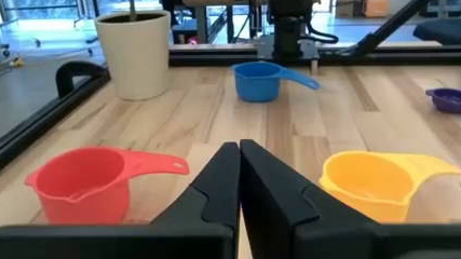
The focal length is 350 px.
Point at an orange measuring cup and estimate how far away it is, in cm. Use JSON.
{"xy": [79, 183], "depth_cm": 37.1}
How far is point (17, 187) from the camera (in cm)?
40.9
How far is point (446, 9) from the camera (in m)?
3.628
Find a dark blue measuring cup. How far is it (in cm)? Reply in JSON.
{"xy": [259, 76], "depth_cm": 62.6}
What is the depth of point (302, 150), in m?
0.445
